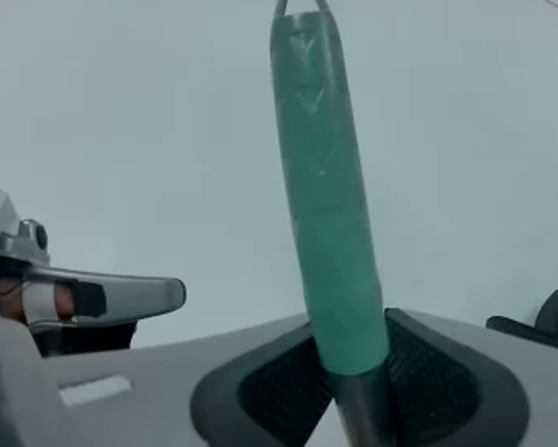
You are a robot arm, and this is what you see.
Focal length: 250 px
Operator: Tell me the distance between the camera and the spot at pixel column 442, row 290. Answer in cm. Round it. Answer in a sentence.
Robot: Its depth is about 56 centimetres.
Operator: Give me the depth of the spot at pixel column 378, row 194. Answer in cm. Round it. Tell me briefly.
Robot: Approximately 57 centimetres.
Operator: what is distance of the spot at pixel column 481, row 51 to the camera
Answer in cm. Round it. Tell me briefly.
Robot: 52 centimetres.
